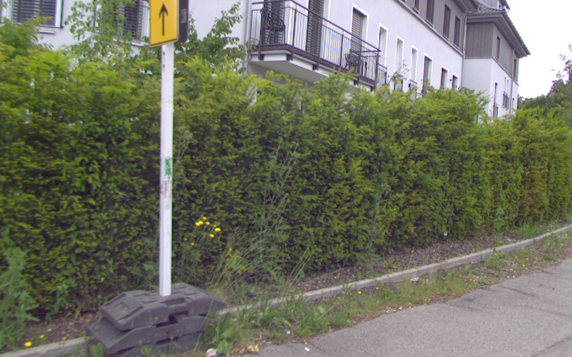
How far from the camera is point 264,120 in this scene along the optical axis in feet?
17.1

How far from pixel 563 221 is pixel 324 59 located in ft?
20.9

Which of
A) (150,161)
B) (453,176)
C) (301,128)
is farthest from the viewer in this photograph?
(453,176)

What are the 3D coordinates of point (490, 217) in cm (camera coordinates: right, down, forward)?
(304, 56, 799)

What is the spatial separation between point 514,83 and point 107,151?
41.6 metres

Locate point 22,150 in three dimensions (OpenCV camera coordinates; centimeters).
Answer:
(-181, -19, 372)

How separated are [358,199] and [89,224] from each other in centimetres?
273

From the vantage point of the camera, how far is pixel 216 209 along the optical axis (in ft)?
15.7

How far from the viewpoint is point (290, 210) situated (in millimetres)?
5218

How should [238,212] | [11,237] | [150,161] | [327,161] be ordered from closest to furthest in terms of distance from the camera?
1. [11,237]
2. [150,161]
3. [238,212]
4. [327,161]

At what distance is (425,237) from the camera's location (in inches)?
269

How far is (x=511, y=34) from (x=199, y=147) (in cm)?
3812

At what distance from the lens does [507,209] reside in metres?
8.17

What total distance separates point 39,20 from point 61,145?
6.46 meters

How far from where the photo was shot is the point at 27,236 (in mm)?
3833

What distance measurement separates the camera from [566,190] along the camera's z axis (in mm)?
10508

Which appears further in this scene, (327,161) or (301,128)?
(327,161)

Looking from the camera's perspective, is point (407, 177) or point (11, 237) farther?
point (407, 177)

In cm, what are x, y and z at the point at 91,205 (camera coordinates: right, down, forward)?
(-148, 20, 412)

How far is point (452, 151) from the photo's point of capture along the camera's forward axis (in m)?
7.03

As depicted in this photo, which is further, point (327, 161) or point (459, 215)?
point (459, 215)

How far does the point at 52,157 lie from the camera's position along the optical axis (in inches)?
155

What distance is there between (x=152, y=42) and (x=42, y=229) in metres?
6.34
